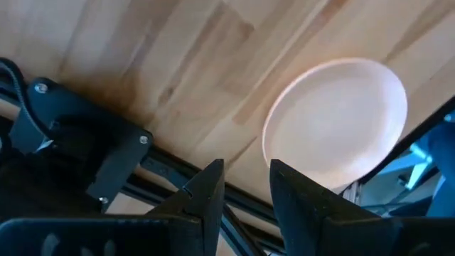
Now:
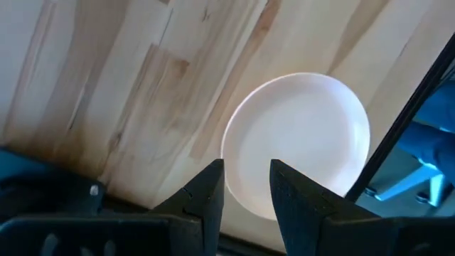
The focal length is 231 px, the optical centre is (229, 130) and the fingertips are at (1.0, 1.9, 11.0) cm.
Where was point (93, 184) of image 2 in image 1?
[143, 134]
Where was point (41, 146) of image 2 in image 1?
[94, 89]
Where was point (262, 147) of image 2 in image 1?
[300, 125]
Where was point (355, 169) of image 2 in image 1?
[376, 157]
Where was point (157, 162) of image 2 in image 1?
[201, 121]
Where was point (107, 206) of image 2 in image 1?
[150, 155]
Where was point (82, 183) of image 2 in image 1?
[130, 130]
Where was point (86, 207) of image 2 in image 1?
[132, 154]
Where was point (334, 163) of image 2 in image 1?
[357, 149]
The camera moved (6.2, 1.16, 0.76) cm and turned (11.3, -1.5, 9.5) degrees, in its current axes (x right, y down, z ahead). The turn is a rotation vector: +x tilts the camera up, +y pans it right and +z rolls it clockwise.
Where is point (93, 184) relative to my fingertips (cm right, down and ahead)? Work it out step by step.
Same point in image 1: (143, 134)
Lens distortion: small
With the camera's turn undone = (143, 134) rotated by (-11.3, 1.5, -9.5) degrees = (153, 194)
Parallax in x = 153 - 93 = 60 px
Pixels from centre = 153 - 229 = -76 px
Depth = (focal length × move right - pixels from centre × move ahead) / parallax = (231 × 6.2 - (-76) × 0.76) / 60 = (1432.2 - (-57.76)) / 60 = 1489.96 / 60 = 24.8 cm
Right of the camera = (x - centre x) × depth / focal length = (93 - 229) × 24.8 / 231 = -14.6 cm
Down from the camera = (y - centre y) × depth / focal length = (184 - 130) × 24.8 / 231 = 5.8 cm
Offset = (right, down, depth) - fingertips = (-14.6, 5.8, 24.8) - (1.0, 1.9, 11.0) = (-15.6, 3.9, 13.8) cm
Between the fingers? no
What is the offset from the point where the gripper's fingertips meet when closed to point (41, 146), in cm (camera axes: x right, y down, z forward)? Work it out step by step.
Same point in image 1: (94, 89)
Lens distortion: small
With the camera's turn undone = (94, 89) rotated by (-11.3, 1.5, -9.5) degrees = (102, 157)
Parallax in x = 102 - 41 = 61 px
Pixels from centre = 102 - 229 = -127 px
Depth = (focal length × move right - pixels from centre × move ahead) / parallax = (231 × 6.2 - (-127) × 0.76) / 61 = (1432.2 - (-96.52)) / 61 = 1528.72 / 61 = 25.1 cm
Right of the camera ≈ -20.7 cm
Down from the camera ≈ 1.9 cm
Offset = (right, down, depth) - fingertips = (-20.7, 1.9, 25.1) - (1.0, 1.9, 11.0) = (-21.7, 0.0, 14.1) cm
Between the fingers? no
